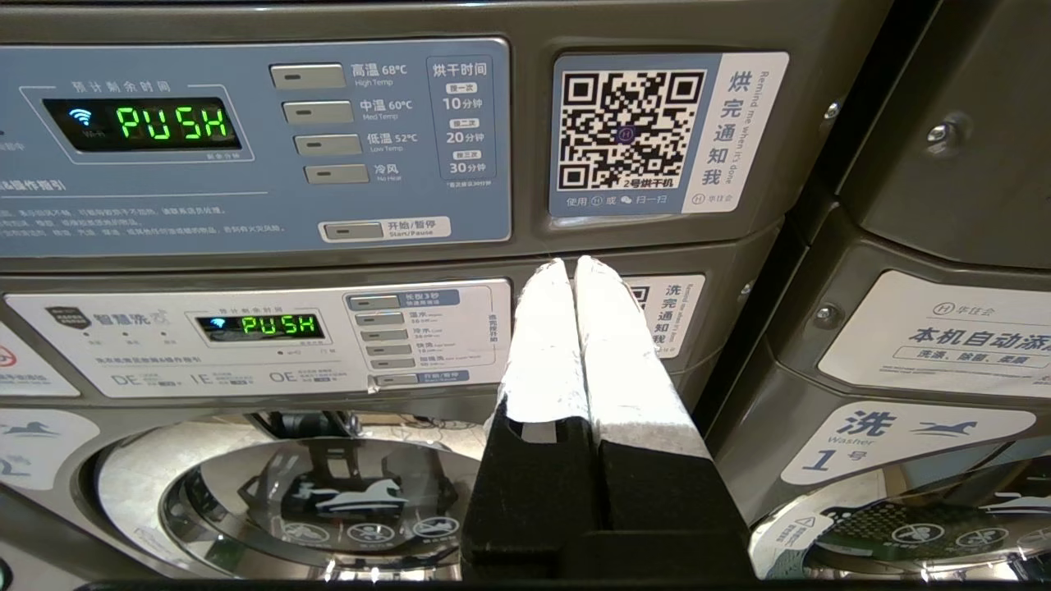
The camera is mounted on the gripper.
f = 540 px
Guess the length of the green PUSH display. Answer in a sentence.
At its longest, the green PUSH display measures roughly 0.068 m.
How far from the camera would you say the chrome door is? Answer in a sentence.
From the viewpoint of this photo, the chrome door is 0.536 m away.
